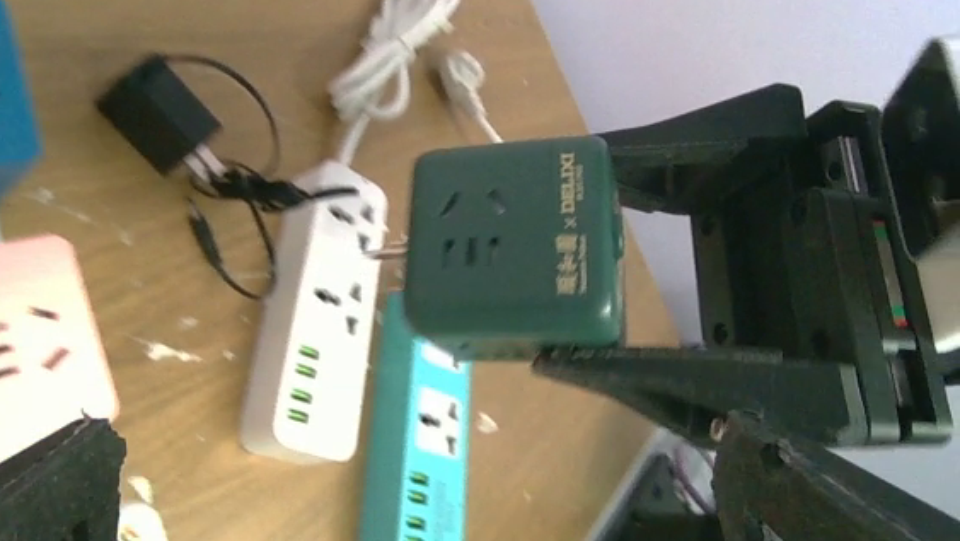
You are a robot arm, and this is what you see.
Q1. Is the white power strip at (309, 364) neither left of the centre nor in the exact middle of the photo?
A1. no

Q2. Assuming they are the same real size, which would fill less of this camera's frame, the plug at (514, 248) or the white power strip?
A2. the white power strip

Q3. Which word wrongly describes where the white power strip is relative to the plug, left or right?
A3. right

